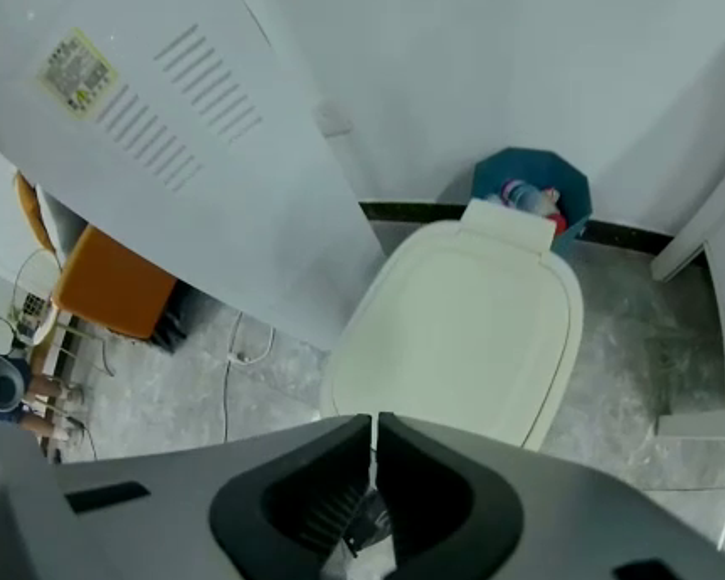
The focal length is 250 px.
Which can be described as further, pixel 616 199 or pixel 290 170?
pixel 616 199

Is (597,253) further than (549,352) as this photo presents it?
Yes

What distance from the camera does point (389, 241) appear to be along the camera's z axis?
772mm

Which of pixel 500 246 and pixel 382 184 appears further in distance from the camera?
pixel 382 184

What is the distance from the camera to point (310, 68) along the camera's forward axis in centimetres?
40.5

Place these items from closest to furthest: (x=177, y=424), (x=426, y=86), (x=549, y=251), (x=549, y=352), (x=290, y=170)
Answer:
(x=549, y=352) → (x=549, y=251) → (x=290, y=170) → (x=426, y=86) → (x=177, y=424)

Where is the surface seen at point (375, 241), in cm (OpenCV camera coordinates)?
(2.5, -9.4, 47.9)

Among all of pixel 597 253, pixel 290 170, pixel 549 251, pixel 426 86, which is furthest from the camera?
pixel 597 253

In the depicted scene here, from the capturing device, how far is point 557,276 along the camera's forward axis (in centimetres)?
20.2

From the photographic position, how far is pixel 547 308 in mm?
196

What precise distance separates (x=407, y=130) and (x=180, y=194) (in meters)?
0.438

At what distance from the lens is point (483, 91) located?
346 millimetres

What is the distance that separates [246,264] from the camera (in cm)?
36.6

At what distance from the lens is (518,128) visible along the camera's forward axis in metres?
0.376

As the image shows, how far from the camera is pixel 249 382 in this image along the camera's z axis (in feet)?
2.512

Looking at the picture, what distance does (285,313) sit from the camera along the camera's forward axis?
487mm

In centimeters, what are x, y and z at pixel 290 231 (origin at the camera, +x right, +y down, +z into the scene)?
(-10.5, -8.5, 35.9)

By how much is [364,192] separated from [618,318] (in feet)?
2.433

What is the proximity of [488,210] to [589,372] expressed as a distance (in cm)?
47.5

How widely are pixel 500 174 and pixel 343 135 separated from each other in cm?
36.0

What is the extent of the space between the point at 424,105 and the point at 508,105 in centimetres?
15.6

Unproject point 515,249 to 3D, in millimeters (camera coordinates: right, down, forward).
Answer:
(152, -40, 225)

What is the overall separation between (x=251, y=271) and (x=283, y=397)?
47.5cm
